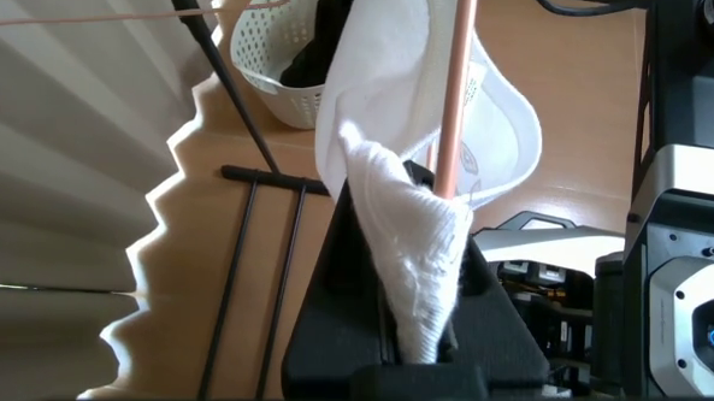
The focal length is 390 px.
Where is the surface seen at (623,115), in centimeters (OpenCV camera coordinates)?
(97.6, -31.5, 142.1)

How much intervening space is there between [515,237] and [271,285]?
74.5cm

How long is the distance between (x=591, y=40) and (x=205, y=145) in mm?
1520

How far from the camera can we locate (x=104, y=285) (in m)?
1.006

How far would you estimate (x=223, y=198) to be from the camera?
52.47 inches

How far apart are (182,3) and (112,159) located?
0.686m

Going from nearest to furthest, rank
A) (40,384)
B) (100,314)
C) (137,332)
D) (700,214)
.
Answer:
(700,214)
(40,384)
(100,314)
(137,332)

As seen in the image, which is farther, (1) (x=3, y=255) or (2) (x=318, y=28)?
(2) (x=318, y=28)

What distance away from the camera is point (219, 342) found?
120.5 cm

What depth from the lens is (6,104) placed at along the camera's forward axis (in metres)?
0.742

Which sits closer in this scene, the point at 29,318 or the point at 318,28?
the point at 29,318

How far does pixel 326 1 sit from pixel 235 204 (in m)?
0.696

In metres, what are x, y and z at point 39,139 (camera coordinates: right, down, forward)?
(-0.679, -0.132, 0.835)

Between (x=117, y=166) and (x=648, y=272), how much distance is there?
1.195 meters

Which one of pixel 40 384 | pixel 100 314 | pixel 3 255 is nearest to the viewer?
pixel 3 255

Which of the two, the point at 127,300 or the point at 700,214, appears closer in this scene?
the point at 700,214

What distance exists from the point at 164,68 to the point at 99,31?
0.263 meters

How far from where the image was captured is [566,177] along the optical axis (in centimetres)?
135.9

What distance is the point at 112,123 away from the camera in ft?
3.226

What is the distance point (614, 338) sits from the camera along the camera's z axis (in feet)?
1.498

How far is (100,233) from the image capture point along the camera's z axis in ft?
3.395

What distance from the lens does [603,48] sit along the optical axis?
150.0 centimetres

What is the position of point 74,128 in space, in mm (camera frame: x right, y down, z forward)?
(-650, -166, 898)
